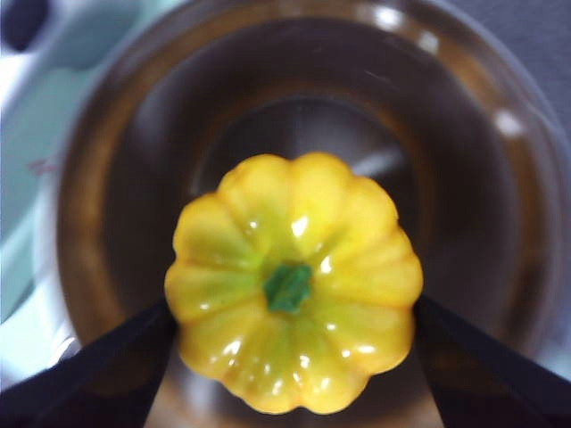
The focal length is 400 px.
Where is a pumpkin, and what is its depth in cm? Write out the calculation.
Position in the image: (295, 282)
Endpoints: (165, 283), (421, 283)
Size in pixels = 421 - 165 = 256 px
Actual size ~ 6.5 cm
Depth = focal length * actual size / size in pixels = 400 * 6.5 / 256 = 10.2 cm
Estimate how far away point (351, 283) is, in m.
0.100
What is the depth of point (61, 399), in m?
0.071
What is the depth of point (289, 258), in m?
0.100
